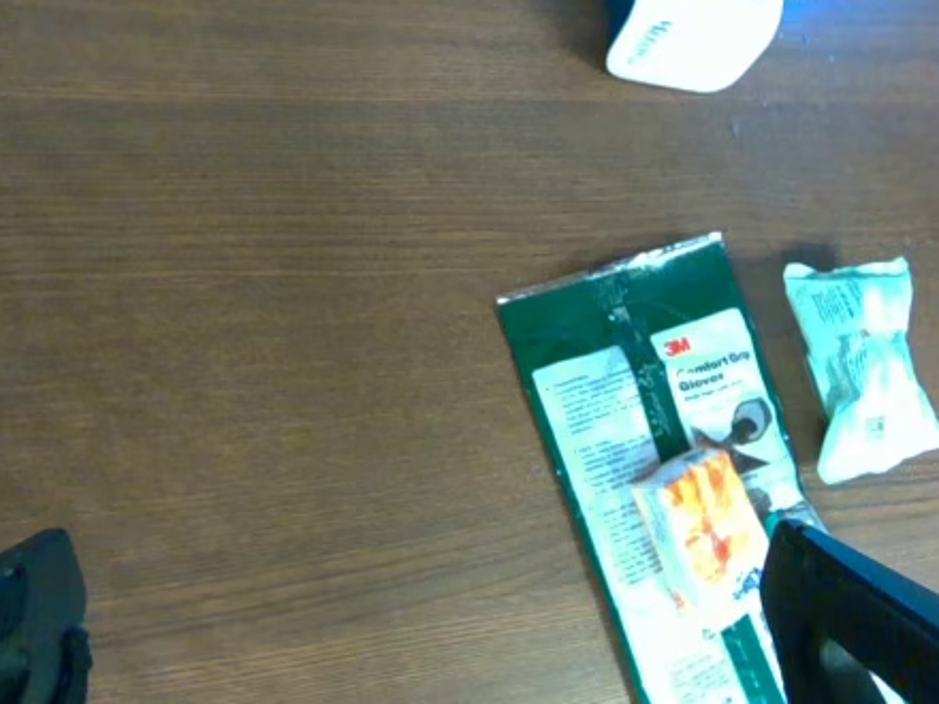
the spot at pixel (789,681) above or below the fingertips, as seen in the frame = below
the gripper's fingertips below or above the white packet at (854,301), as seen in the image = below
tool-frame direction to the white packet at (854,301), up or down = down
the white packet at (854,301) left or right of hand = right
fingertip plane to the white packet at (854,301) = 28 cm
